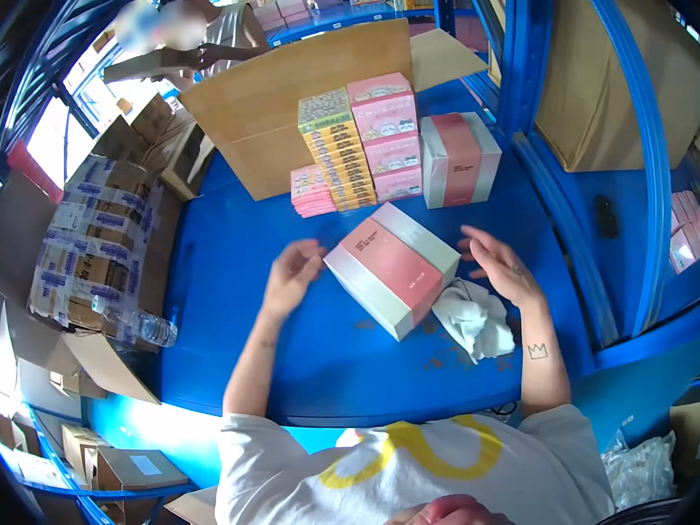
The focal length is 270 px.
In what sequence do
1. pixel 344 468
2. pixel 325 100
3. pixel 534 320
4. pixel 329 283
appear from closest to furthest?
pixel 344 468, pixel 534 320, pixel 325 100, pixel 329 283

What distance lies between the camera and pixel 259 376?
373 mm

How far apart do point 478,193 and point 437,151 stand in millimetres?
134

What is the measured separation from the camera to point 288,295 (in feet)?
1.273

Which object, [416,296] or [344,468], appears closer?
[344,468]

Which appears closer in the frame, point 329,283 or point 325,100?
point 325,100

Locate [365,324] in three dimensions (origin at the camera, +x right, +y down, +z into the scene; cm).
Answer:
(2.5, 10.4, 44.5)

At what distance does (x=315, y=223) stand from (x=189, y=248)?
364mm

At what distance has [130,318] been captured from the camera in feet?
1.383

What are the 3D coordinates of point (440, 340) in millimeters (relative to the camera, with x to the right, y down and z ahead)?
(144, 126, 402)

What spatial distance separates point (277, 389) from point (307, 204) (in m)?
0.370

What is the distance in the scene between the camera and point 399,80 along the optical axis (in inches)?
13.06

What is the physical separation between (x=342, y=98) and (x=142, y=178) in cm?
58.5

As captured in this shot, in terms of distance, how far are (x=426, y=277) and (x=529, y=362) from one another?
20.4 cm

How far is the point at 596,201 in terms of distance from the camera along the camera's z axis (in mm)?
407

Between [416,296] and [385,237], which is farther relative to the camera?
[385,237]

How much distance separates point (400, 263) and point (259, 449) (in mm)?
324

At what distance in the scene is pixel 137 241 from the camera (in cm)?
50.3

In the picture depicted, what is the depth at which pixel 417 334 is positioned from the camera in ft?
1.371

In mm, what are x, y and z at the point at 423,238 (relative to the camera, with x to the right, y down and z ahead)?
(101, -32, 356)

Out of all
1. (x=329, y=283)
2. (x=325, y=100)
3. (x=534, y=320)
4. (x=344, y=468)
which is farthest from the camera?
(x=329, y=283)

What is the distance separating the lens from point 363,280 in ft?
1.147

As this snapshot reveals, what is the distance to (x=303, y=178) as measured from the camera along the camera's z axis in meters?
0.510
